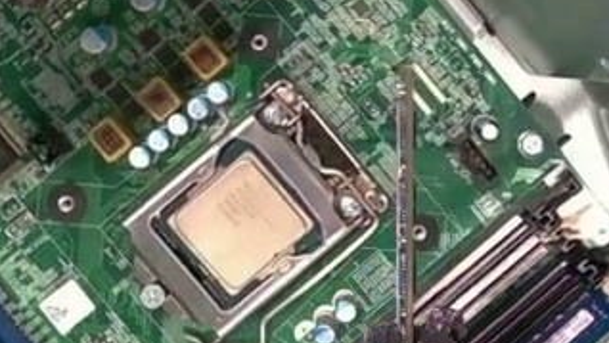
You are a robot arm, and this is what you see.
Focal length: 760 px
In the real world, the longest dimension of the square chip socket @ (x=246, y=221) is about seven centimetres.
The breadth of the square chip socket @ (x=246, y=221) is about five centimetres.
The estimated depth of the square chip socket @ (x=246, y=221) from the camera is twenty-two centimetres.
